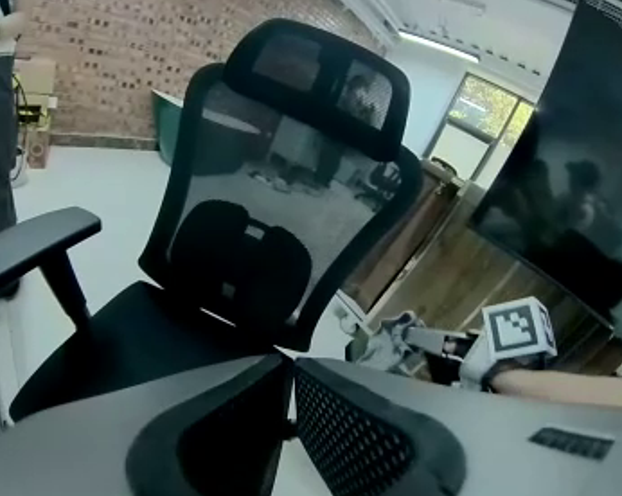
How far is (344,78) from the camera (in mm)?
439

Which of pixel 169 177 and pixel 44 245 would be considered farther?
pixel 169 177

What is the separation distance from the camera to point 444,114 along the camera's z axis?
3438 millimetres

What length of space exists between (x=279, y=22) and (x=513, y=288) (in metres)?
1.32

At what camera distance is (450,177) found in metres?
1.27

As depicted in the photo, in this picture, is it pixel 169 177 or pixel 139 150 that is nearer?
pixel 169 177

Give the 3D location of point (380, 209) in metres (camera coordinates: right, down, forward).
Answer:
(0.143, -0.078, 0.548)

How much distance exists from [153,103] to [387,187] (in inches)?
96.07

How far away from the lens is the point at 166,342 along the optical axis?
57.5 centimetres

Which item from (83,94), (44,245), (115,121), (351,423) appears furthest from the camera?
(115,121)

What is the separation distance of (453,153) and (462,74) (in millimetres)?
1166

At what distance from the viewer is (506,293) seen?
110.2 centimetres

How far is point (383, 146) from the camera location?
0.47 metres

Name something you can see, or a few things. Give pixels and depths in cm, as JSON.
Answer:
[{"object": "chair", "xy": [254, 245], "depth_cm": 58.6}]

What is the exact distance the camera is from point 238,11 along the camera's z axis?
191.2 cm

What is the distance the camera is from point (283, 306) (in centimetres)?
63.0

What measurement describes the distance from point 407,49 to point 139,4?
3628 mm

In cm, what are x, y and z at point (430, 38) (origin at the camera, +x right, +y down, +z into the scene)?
(170.9, -282.4, 294.5)
